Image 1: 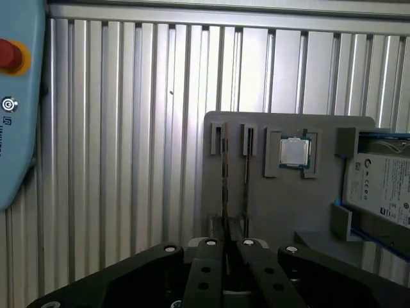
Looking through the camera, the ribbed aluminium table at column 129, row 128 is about 30.6 cm away.
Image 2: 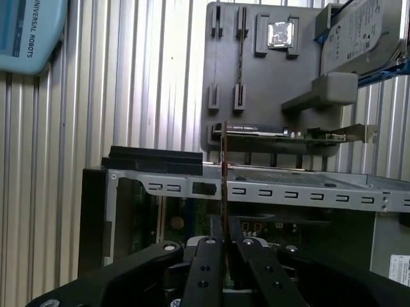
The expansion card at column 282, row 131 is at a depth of 30.0 cm.
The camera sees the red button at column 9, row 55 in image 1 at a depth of 25.0 cm.
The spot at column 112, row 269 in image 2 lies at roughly 9.5 cm from the camera.
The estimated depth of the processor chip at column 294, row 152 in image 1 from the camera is 29.3 cm.
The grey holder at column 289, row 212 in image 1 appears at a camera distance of 30.8 cm.
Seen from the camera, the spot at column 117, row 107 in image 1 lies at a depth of 30.4 cm.
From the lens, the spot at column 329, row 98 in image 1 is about 30.3 cm away.
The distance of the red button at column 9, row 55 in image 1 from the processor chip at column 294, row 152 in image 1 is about 31.7 cm.
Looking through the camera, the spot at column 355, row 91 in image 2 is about 23.4 cm away.
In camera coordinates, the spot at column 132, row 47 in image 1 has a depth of 29.8 cm.
